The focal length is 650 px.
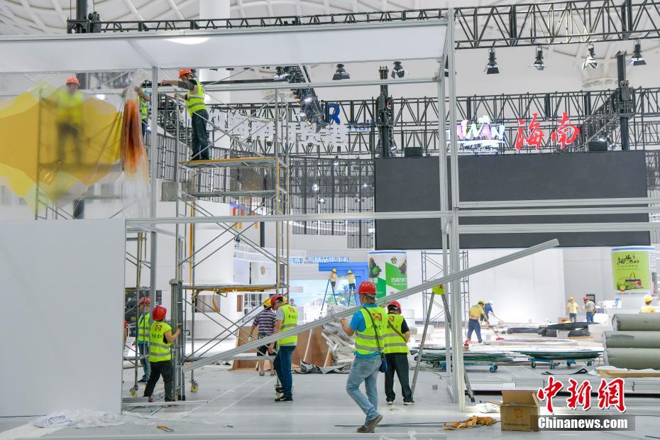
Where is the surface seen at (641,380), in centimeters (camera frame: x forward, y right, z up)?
(1140, 550, -283)

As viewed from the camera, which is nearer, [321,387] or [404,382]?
[404,382]

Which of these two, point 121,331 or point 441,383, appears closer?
point 121,331

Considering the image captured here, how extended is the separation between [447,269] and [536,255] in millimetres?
23069

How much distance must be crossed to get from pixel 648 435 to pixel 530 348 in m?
11.2

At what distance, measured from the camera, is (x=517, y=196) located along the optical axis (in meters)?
21.8

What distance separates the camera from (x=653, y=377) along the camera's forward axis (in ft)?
38.5

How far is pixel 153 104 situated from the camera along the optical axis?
33.9 ft

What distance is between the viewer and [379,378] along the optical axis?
14953 millimetres

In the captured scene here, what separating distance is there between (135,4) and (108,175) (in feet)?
72.4

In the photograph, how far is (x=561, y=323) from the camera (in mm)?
24266

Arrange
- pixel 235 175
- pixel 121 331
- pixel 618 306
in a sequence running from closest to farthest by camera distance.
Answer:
pixel 121 331 < pixel 235 175 < pixel 618 306

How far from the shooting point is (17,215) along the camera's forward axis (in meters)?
10.1

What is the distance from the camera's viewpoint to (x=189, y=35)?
9539 millimetres

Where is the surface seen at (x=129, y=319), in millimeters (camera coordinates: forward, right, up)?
(20438, -6348, -3157)

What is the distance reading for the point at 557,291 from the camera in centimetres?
3262

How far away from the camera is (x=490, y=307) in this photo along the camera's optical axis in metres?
23.2

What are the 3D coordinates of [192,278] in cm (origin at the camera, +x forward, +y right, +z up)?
(1256, -267, -114)

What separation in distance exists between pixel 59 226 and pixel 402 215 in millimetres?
5140

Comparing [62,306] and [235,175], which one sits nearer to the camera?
[62,306]

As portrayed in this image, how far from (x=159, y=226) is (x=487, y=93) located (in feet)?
74.9

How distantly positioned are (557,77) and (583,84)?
145 cm

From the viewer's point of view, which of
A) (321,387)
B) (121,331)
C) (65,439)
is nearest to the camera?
(65,439)
